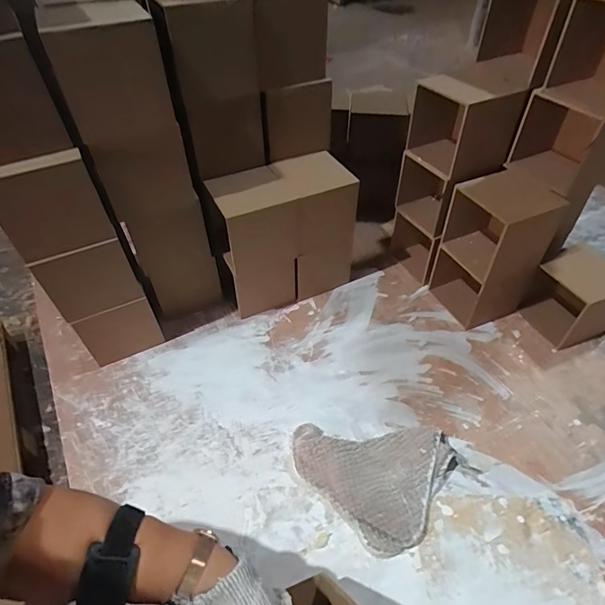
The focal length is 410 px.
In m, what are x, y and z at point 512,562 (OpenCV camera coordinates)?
(0.236, 0.293, 0.458)

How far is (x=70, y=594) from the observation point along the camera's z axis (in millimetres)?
291

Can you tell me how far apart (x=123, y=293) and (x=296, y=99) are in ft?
1.219

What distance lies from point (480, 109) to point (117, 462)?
68.6cm

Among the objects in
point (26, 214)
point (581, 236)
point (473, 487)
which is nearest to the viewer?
point (26, 214)

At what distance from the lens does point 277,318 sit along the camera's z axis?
727 mm

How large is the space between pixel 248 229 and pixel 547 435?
0.511 m

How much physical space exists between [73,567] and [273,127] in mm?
559

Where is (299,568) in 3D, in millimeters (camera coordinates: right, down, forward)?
(-4, 299, 456)

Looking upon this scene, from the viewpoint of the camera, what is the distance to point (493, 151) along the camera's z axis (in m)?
0.616

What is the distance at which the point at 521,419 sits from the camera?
0.584m

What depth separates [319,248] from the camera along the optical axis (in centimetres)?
67.8

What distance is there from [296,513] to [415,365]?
28.7 centimetres

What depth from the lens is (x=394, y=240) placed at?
800 mm

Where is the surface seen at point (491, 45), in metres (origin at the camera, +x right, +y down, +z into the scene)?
(0.291, -0.396, 0.626)

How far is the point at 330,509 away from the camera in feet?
1.640

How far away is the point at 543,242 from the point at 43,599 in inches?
27.32

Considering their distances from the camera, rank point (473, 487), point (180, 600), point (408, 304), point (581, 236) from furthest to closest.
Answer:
1. point (581, 236)
2. point (408, 304)
3. point (473, 487)
4. point (180, 600)

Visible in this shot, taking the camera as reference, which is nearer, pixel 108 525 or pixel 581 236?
pixel 108 525

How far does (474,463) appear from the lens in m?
0.539

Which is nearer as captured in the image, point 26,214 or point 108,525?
point 108,525

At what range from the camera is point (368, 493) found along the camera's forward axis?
487 millimetres
